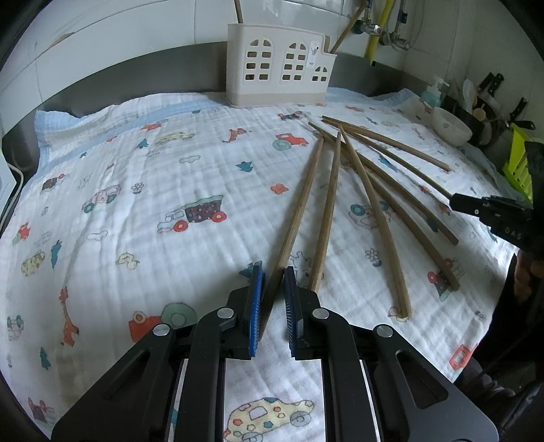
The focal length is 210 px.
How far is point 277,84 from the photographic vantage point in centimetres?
28.9

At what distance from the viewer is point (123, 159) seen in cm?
19.6

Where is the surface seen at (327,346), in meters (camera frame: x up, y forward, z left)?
(-0.044, 0.061, -0.018)

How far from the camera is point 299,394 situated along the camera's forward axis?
8.3cm

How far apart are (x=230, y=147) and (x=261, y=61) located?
0.162 meters

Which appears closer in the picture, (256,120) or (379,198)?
(379,198)

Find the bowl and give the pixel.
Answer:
(451, 125)

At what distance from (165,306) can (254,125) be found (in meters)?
0.236

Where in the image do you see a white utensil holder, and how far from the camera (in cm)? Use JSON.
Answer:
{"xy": [279, 68], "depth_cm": 26.7}

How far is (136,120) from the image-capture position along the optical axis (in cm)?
25.8

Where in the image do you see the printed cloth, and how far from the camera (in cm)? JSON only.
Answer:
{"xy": [136, 204], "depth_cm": 15.4}

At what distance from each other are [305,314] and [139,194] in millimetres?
170

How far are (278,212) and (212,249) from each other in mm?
58

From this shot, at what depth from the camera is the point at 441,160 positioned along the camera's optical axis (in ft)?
0.923

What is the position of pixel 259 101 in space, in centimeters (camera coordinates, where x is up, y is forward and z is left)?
(19.2, 30.2, 2.4)

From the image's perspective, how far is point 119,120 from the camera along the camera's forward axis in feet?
0.808

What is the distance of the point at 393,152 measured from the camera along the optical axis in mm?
258

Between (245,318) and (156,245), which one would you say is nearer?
(245,318)

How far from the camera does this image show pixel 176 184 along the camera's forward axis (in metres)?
0.173

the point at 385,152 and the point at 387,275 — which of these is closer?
the point at 387,275
